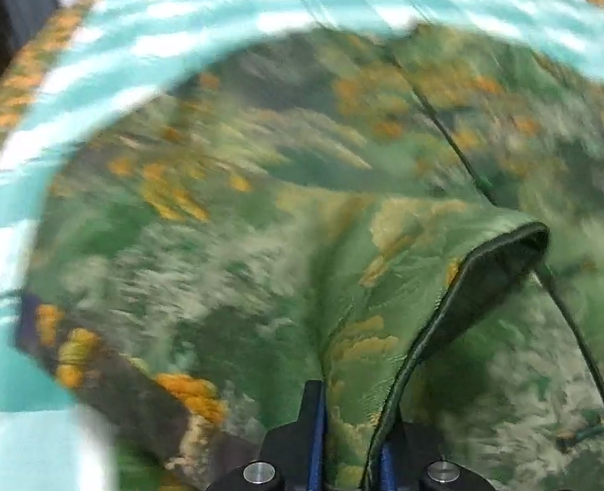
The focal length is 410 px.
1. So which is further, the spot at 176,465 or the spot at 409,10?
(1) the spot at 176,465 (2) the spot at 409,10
2
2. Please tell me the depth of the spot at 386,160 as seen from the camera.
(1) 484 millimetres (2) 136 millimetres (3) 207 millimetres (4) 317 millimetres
4
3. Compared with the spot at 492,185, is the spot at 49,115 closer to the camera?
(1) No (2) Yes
1
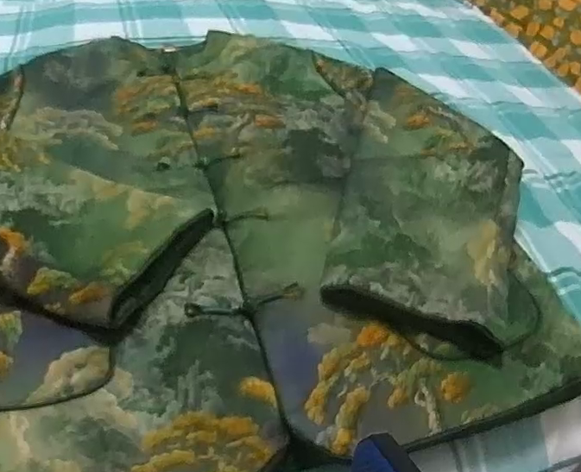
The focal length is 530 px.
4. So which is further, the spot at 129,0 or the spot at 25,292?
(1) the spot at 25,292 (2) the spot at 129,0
2
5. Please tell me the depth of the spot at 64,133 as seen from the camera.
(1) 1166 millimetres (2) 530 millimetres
2
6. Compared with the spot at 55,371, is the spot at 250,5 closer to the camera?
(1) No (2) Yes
1
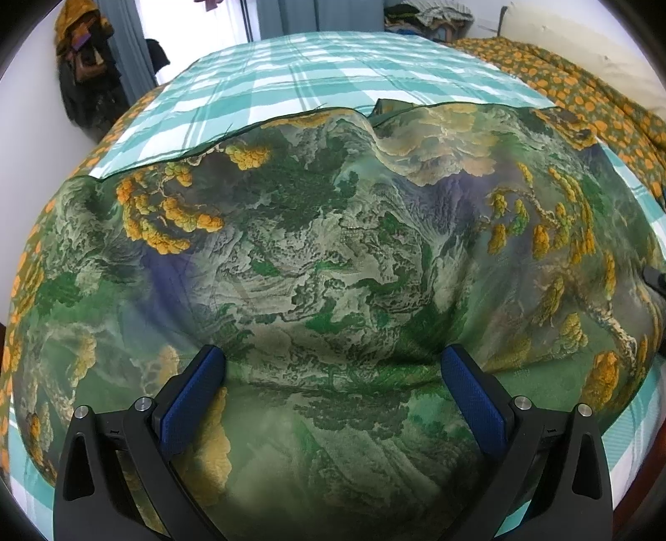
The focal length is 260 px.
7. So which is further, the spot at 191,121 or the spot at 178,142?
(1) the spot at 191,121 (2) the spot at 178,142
1
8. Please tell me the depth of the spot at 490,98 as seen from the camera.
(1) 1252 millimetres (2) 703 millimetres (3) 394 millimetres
3
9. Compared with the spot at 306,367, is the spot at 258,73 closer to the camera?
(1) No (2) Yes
1
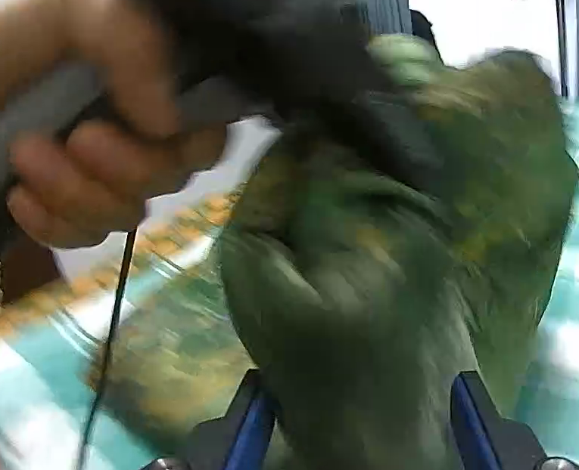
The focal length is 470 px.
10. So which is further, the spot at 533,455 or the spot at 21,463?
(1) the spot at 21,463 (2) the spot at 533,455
1
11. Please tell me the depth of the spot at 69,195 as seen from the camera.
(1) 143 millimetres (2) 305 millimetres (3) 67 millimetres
1
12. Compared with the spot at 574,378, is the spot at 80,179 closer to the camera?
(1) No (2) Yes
2
